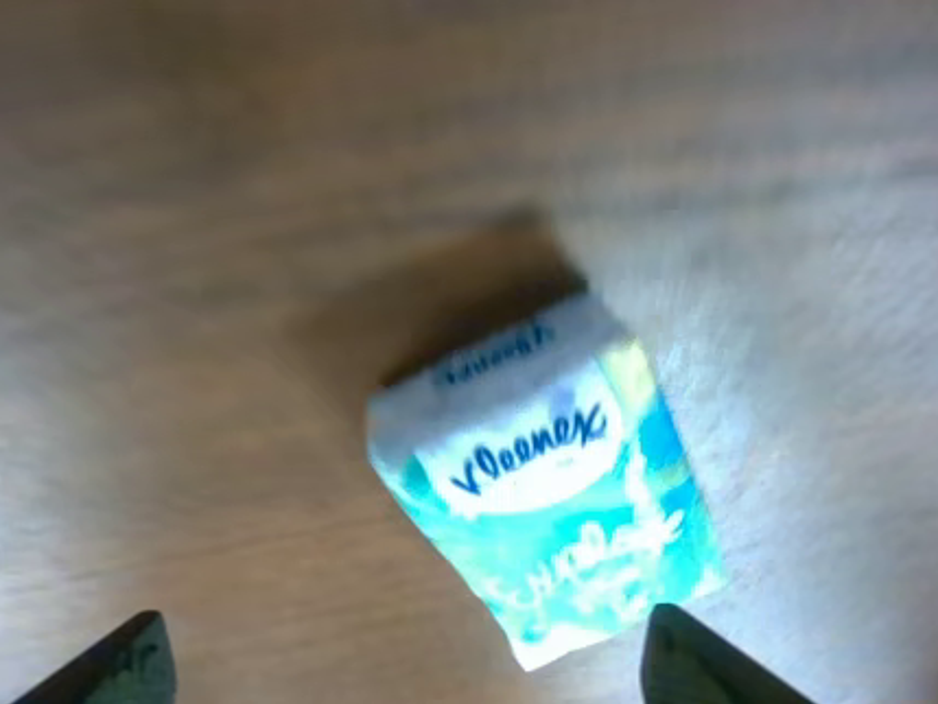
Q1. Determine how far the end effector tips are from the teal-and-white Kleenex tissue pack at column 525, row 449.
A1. Approximately 4.5 cm.

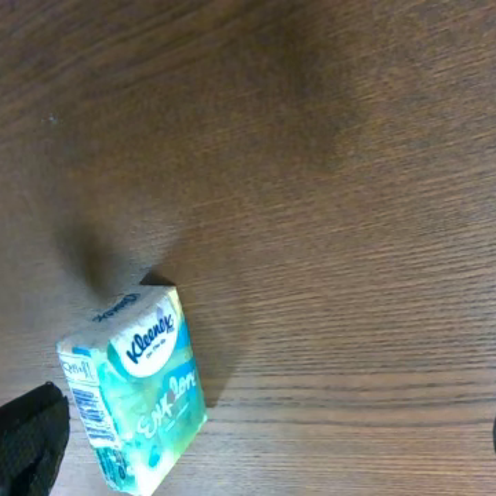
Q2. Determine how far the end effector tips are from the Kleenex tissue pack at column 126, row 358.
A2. Approximately 9.8 cm.

